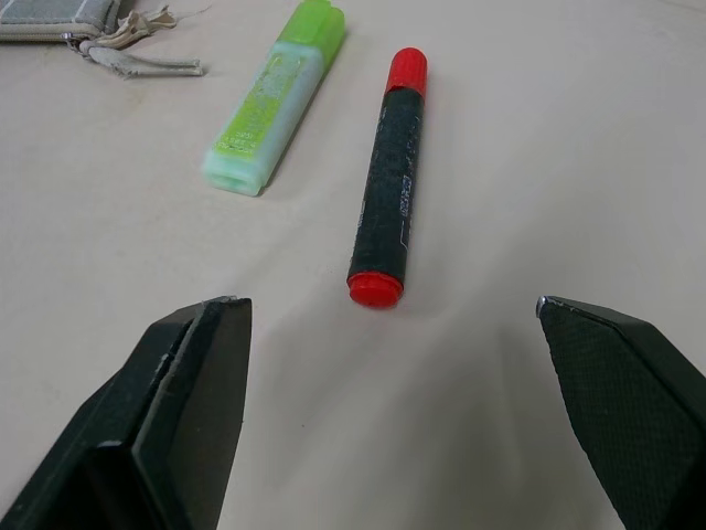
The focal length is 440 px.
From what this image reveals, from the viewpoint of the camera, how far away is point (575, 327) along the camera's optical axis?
0.283 feet

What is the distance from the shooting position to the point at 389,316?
131 mm

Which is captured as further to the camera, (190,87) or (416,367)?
(190,87)

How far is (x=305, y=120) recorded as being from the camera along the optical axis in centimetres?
17.4

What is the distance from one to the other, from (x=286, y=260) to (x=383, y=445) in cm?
6.4

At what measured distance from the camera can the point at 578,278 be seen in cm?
13.4

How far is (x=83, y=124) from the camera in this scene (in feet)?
0.579

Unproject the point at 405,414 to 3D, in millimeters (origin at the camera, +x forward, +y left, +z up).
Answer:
(116, -15, -40)

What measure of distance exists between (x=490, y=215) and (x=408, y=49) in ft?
0.268

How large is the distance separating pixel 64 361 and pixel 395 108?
0.444 feet

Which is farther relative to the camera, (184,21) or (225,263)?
(184,21)

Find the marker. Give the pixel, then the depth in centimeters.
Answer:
(389, 213), 13.1 centimeters

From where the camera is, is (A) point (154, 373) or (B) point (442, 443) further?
(B) point (442, 443)

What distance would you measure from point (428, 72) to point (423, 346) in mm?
125

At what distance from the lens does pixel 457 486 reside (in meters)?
0.106

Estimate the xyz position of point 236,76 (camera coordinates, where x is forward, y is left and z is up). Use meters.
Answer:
(0.189, 0.048, 0.082)

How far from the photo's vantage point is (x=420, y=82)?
6.68 inches

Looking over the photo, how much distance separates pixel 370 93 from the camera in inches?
7.18
